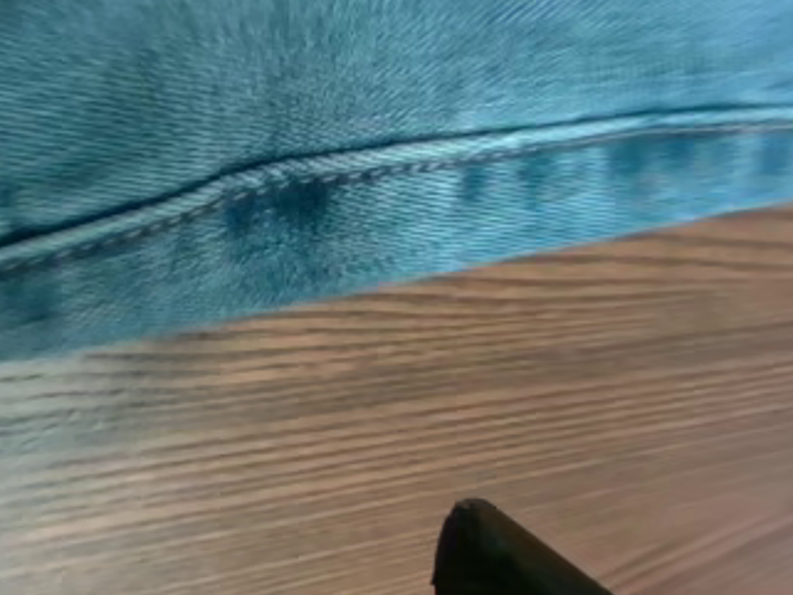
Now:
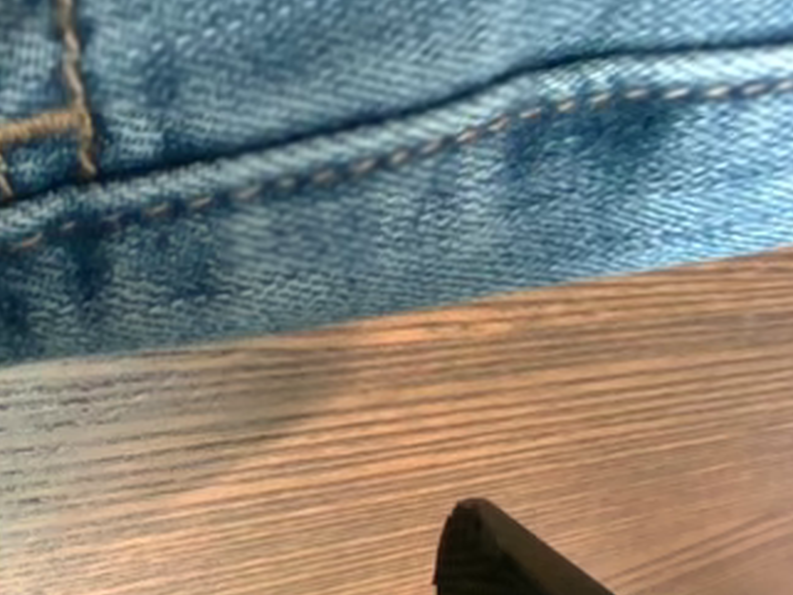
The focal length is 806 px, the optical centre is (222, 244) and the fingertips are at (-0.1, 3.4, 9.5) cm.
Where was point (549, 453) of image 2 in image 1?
[424, 479]
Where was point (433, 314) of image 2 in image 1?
[278, 355]
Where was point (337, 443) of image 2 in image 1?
[221, 470]
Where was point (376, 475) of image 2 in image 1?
[265, 499]
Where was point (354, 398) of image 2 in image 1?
[229, 429]
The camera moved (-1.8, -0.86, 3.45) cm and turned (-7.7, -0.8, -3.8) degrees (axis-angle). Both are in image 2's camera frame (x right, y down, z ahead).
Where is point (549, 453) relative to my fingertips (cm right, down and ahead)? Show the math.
Same point in image 1: (424, 479)
Lens distortion: small
With the camera's turn undone = (424, 479) rotated by (7.7, 0.8, 3.8) degrees = (418, 379)
Disparity in x = 418 - 549 = -131 px
Pixels from centre = 418 - 222 = 196 px
Depth = (focal length × move right - pixels from centre × move ahead) / disparity = (806 × (-1.8) - 196 × 3.45) / (-131) = (-1450.8 - 676.2) / (-131) = -2127 / (-131) = 16.2 cm
Right of the camera = (x - centre x) × depth / focal length = (549 - 222) × 16.2 / 806 = 6.6 cm
Down from the camera = (y - centre y) × depth / focal length = (453 - 244) × 16.2 / 806 = 4.2 cm
From the fingertips = (right, down, depth) - fingertips = (6.6, 4.2, 16.2) - (-0.1, 3.4, 9.5) = (6.7, 0.8, 6.7) cm
Between the fingers? no
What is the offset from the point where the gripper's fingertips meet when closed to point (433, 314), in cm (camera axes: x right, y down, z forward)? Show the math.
Same point in image 1: (278, 355)
Lens distortion: small
With the camera's turn undone = (278, 355) rotated by (7.7, 0.8, 3.8) degrees = (285, 250)
Disparity in x = 285 - 433 = -148 px
Pixels from centre = 285 - 222 = 63 px
Depth = (focal length × move right - pixels from centre × move ahead) / disparity = (806 × (-1.8) - 63 × 3.45) / (-148) = (-1450.8 - 217.35) / (-148) = -1668.15 / (-148) = 11.3 cm
Right of the camera = (x - centre x) × depth / focal length = (433 - 222) × 11.3 / 806 = 3.0 cm
Down from the camera = (y - centre y) × depth / focal length = (314 - 244) × 11.3 / 806 = 1.0 cm
From the fingertips = (right, down, depth) - fingertips = (3.0, 1.0, 11.3) - (-0.1, 3.4, 9.5) = (3.1, -2.4, 1.8) cm
Between the fingers? no
